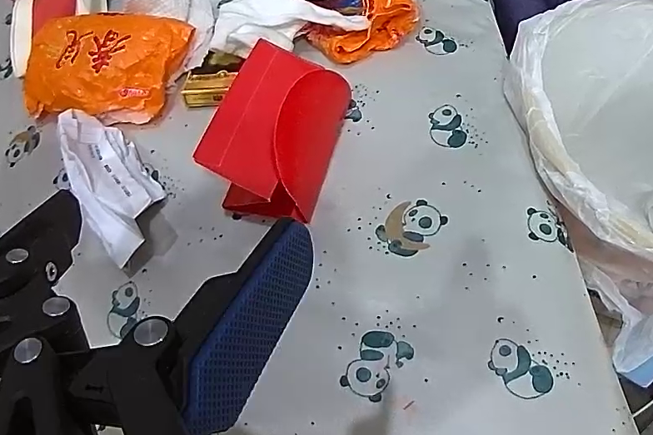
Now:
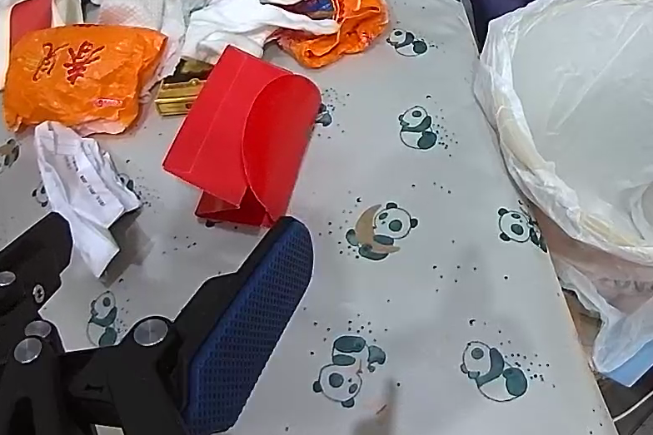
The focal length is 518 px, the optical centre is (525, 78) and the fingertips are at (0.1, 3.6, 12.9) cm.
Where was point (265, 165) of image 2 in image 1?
[295, 159]
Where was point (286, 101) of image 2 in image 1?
[317, 95]
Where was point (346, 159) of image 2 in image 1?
[376, 155]
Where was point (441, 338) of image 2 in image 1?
[470, 334]
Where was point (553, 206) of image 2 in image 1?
[582, 208]
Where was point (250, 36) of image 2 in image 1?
[280, 29]
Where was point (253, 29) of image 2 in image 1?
[283, 23]
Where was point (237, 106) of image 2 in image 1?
[268, 99]
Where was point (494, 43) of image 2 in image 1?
[524, 44]
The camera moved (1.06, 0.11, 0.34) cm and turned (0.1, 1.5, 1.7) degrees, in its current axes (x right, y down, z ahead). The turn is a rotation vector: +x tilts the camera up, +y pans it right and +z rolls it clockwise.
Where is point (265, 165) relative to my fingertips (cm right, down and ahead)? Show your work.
Match in image 1: (295, 159)
Lens distortion: too large to triangulate
Depth by eye ≈ 24.2 cm
Right of the camera ≈ -13.4 cm
Down from the camera ≈ 4.5 cm
Offset = (right, down, depth) - fingertips = (-13.4, 4.5, 24.2) - (0.1, 3.6, 12.9) = (-13.5, 0.9, 11.3) cm
Would the fingertips close on that exact spot? no
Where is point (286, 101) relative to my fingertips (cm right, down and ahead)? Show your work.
Match in image 1: (317, 95)
Lens distortion: too large to triangulate
Depth by eye ≈ 27.0 cm
Right of the camera ≈ -13.4 cm
Down from the camera ≈ 1.3 cm
Offset = (right, down, depth) - fingertips = (-13.4, 1.3, 27.0) - (0.1, 3.6, 12.9) = (-13.5, -2.3, 14.1) cm
Would the fingertips close on that exact spot? no
